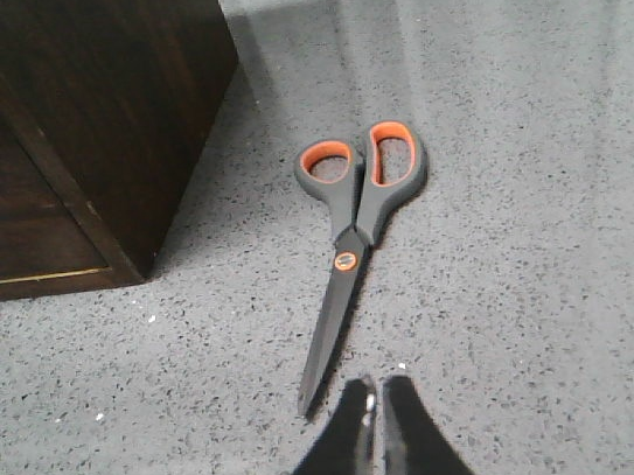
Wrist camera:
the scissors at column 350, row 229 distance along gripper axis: 18.5 centimeters.
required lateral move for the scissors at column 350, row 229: Left.
